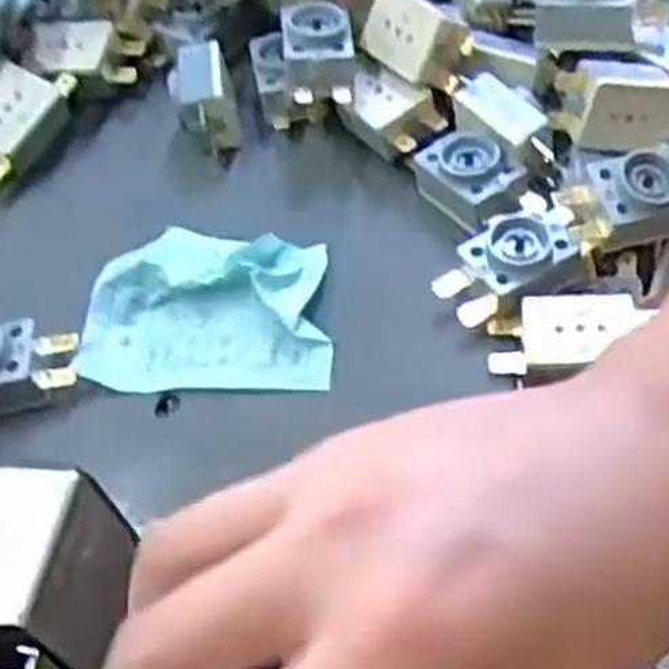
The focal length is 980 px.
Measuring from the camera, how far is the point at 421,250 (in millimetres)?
370

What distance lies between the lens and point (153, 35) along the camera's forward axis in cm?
44.8

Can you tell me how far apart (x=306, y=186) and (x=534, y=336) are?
4.87 inches

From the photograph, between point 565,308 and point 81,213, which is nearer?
point 565,308

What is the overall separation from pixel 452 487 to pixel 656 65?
0.26 m

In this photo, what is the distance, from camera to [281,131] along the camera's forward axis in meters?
0.42

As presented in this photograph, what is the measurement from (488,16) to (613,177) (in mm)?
109

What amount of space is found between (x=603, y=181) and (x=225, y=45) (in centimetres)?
19.0

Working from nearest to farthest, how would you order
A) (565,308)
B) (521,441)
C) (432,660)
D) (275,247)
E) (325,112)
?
(432,660)
(521,441)
(565,308)
(275,247)
(325,112)

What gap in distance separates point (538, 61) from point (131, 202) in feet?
0.57

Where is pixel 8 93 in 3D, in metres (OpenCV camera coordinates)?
(-0.132, -0.097, 0.427)

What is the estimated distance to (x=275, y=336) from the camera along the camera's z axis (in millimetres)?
350

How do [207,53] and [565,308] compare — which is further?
[207,53]

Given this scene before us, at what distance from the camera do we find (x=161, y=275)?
1.200ft

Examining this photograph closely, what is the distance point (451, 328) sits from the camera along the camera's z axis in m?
0.34

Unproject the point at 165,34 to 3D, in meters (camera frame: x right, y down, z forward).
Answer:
(-0.072, -0.129, 0.446)

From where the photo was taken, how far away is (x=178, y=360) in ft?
1.17

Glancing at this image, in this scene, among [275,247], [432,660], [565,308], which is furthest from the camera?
[275,247]

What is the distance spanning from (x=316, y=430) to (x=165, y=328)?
7.2cm

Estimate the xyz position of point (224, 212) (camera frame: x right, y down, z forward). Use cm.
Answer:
(-4.3, -4.8, 40.4)

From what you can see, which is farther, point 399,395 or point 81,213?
point 81,213

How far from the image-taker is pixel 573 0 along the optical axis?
1.223 feet

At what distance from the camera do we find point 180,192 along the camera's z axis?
41.6 centimetres
